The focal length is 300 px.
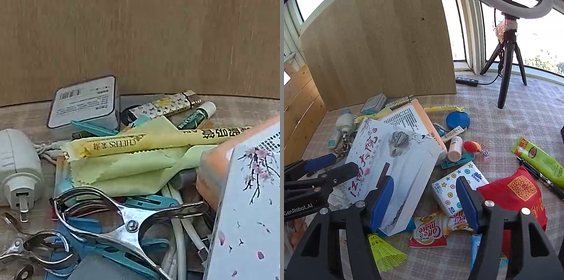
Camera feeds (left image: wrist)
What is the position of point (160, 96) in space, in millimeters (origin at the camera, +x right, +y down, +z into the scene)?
(21, -48, 333)

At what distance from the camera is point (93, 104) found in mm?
282

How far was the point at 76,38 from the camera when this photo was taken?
0.988 ft

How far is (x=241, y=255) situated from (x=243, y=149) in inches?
2.04

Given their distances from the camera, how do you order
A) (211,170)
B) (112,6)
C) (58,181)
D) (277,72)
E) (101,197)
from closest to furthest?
(211,170), (101,197), (58,181), (112,6), (277,72)

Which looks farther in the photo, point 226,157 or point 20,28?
point 20,28

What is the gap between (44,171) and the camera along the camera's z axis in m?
0.266

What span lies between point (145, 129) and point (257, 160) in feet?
0.411

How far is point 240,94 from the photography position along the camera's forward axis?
335 mm

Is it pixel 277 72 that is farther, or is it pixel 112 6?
pixel 277 72

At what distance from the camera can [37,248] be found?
0.638 feet

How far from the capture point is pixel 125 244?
0.181 meters

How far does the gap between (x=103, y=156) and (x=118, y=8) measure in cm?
15.7

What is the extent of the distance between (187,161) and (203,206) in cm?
3.7

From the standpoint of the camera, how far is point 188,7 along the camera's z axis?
11.13 inches

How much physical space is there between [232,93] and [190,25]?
0.097 metres

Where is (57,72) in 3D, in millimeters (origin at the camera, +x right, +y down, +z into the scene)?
(-94, -76, 322)

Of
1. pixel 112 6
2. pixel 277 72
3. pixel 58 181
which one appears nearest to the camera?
pixel 58 181

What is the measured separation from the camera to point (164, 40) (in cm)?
30.3

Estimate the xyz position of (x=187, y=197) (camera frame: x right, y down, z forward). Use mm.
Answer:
(36, 44, 223)

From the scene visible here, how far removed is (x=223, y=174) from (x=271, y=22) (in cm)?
20.1

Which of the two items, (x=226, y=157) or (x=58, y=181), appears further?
(x=58, y=181)

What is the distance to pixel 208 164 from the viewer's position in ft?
0.618
